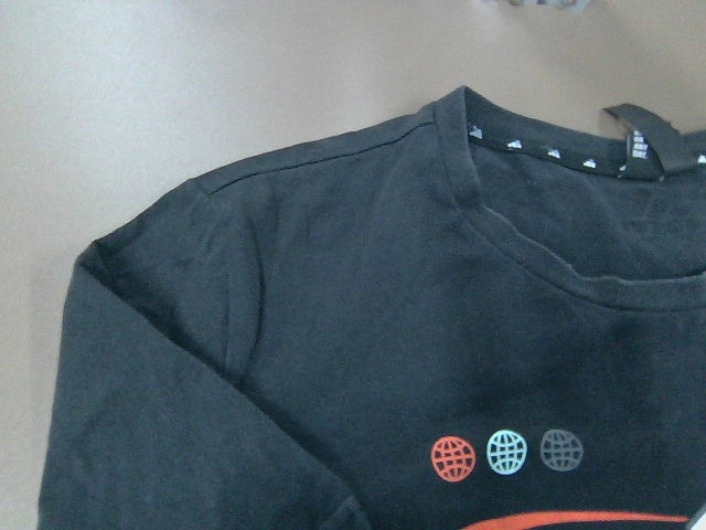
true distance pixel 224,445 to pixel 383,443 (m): 0.061
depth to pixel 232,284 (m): 0.220
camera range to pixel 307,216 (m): 0.238
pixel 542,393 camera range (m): 0.216
